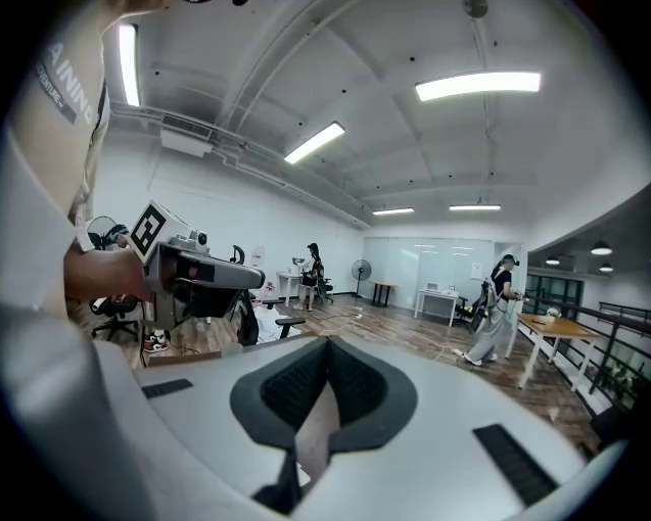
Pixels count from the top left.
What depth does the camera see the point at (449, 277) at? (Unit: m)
3.618 m
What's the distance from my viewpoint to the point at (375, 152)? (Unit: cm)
298.6 cm
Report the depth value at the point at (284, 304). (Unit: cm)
367.0 cm
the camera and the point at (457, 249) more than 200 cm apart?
yes
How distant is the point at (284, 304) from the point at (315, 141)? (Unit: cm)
342.9 cm
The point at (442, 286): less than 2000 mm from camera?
no
